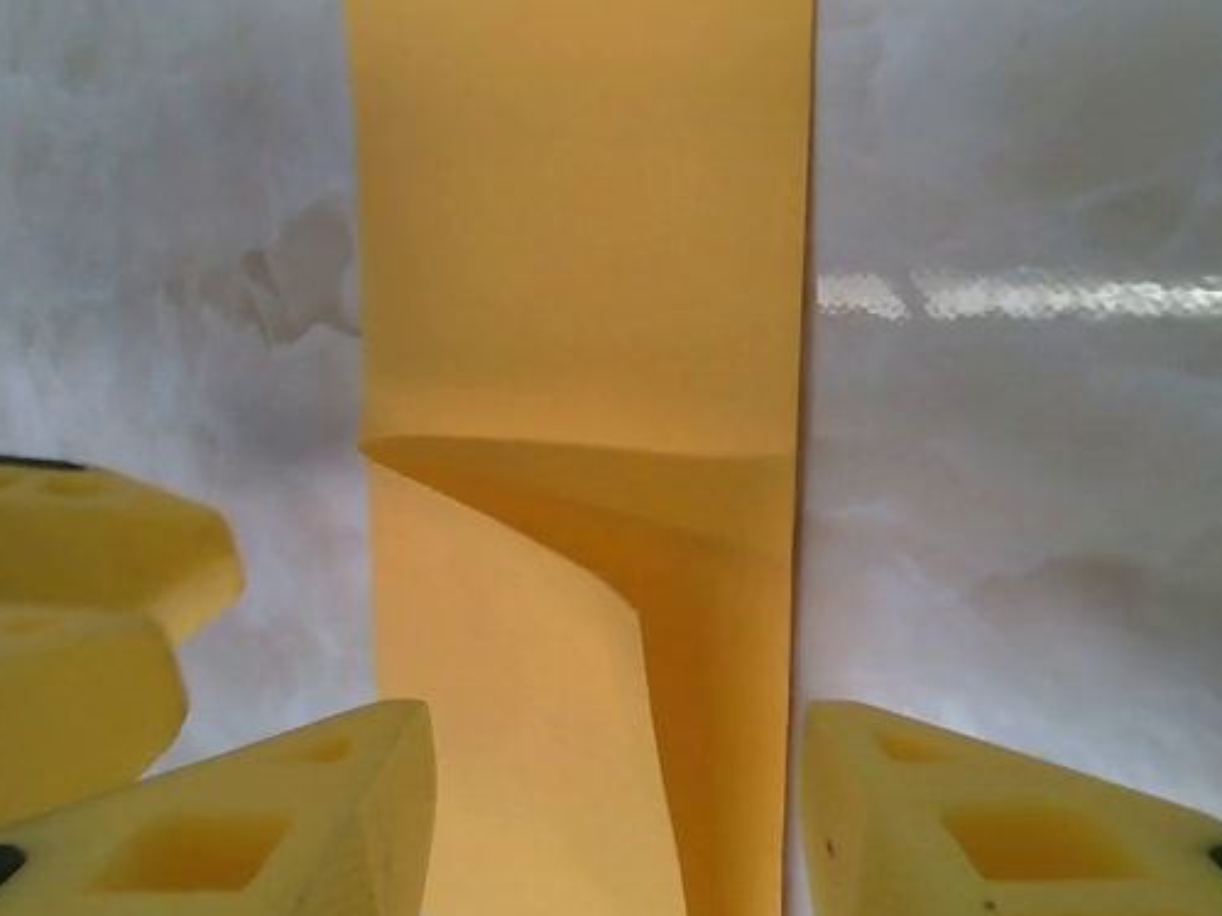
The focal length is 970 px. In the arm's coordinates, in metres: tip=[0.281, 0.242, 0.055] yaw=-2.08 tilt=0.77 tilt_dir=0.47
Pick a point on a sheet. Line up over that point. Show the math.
Sheet: at (588, 226)
Where the gripper would land: (829, 632)
Offset right in the image ≈ -0.039 m
Offset up in the image ≈ 0.056 m
Image right, in the arm's axes = (cos(yaw), sin(yaw)) = (cos(-2.08), sin(-2.08)) = (-0.487, -0.873)
Image up, in the arm's axes = (-sin(yaw), cos(yaw)) = (0.873, -0.487)
Move = offset right × image right + offset up × image up = -0.039 × (-0.487, -0.873) + 0.056 × (0.873, -0.487) = (0.068, 0.007) m
New position = tip + move = (0.281, 0.242) + (0.068, 0.007) = (0.349, 0.249) m
Length of the move = √(0.068² + 0.007²) = 0.068 m
Lined up already (within 0.02 m)? 0.068 ≥ 0.02, so no
